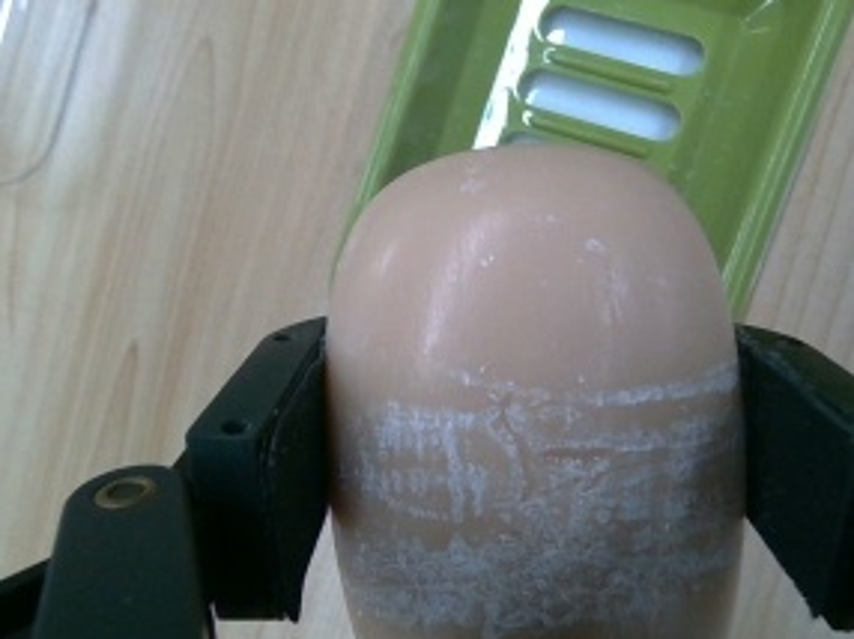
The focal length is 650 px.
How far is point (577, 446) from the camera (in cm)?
6.8
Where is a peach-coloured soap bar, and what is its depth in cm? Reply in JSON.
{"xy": [533, 404], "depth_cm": 6.7}
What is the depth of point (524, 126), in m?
0.171
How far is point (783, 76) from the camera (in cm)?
14.3
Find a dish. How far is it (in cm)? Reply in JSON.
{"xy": [730, 91], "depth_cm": 15.9}
